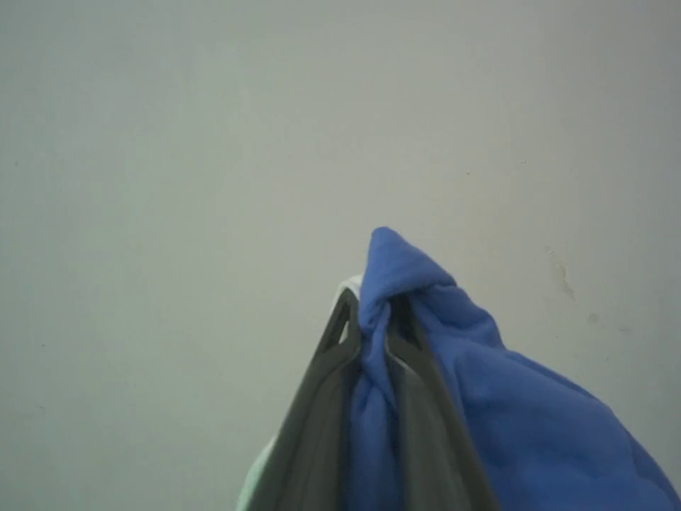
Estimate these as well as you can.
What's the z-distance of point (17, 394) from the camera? 515 mm.
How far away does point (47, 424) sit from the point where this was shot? 522 mm.
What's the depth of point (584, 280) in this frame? 483 mm.
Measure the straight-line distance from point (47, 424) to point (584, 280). 793 mm.
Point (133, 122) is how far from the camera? 580 mm.
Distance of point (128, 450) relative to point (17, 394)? 168 mm.
